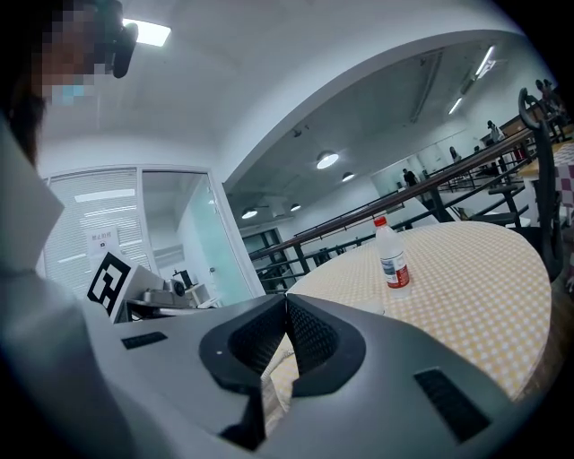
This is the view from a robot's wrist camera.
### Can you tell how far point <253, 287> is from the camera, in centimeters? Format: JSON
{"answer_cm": 168}

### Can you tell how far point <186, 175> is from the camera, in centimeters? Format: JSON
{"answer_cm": 155}

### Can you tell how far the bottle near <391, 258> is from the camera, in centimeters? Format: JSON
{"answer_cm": 28}

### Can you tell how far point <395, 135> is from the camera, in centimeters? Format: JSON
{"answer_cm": 364}

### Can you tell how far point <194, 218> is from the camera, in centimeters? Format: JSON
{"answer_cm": 165}

